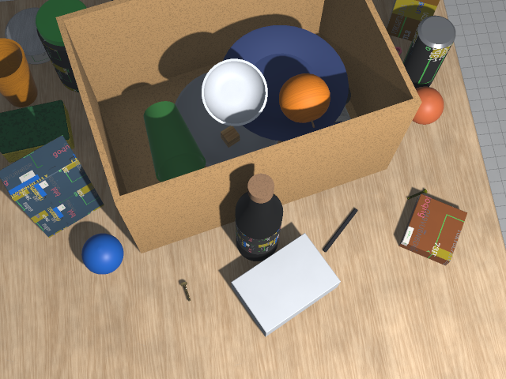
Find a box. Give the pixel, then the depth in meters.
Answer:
[51, 186], 0.882 meters

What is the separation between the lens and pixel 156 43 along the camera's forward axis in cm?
99.7

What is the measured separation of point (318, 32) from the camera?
1127 millimetres

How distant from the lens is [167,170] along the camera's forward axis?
99.1 cm

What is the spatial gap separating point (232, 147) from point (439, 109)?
309 mm

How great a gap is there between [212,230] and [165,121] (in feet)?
0.564

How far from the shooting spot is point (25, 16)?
1092 mm

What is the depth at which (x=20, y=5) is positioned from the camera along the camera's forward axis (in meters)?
1.140

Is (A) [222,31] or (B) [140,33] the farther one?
(A) [222,31]

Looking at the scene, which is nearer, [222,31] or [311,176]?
[311,176]

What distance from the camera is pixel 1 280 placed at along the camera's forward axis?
989 mm

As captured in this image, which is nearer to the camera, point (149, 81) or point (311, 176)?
point (311, 176)

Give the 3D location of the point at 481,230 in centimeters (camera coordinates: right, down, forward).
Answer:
(32.9, 5.9, 102.4)

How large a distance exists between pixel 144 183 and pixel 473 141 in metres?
0.498

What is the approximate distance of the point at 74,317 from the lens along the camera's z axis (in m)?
0.973

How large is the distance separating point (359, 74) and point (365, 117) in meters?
0.187

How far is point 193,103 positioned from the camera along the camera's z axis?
1063 mm

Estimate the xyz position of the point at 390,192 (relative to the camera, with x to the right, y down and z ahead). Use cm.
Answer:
(20.2, 0.4, 104.1)
